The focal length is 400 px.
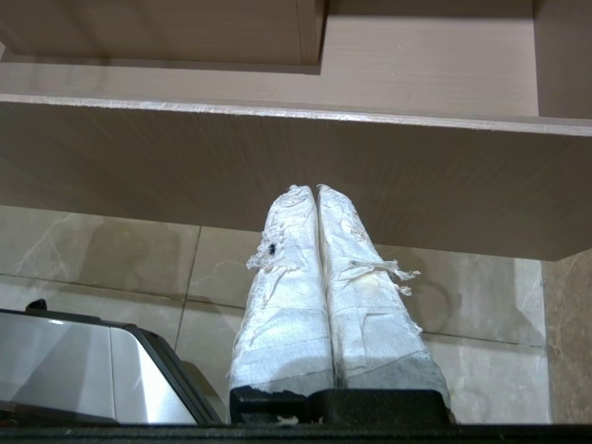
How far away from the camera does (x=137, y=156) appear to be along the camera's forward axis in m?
0.290

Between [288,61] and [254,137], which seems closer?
[254,137]

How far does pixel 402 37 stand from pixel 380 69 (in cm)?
5.2

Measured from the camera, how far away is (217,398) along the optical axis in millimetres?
604

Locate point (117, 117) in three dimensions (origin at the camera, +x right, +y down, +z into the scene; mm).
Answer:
(-115, -67, 251)

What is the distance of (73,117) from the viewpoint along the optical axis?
25.0 cm

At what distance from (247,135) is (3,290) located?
0.690 m

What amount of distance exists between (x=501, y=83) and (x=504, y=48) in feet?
0.157

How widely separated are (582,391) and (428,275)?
0.238 m

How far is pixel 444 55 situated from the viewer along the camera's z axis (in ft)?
1.520

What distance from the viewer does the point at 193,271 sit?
0.668 m

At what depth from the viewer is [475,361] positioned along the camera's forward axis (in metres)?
0.593

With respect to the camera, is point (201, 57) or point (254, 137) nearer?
point (254, 137)

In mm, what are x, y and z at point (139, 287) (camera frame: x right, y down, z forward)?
(-269, 112, 667)

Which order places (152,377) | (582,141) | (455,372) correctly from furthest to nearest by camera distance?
1. (455,372)
2. (152,377)
3. (582,141)

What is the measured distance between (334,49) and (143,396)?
1.432ft

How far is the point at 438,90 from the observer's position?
44.9 cm

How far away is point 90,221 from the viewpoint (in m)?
0.721

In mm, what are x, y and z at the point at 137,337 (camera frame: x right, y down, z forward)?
(-167, 121, 411)

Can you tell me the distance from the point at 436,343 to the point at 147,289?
47.3 cm

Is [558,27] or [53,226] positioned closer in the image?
[558,27]

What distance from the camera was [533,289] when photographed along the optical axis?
0.620 meters

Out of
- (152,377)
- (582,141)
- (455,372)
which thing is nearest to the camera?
(582,141)
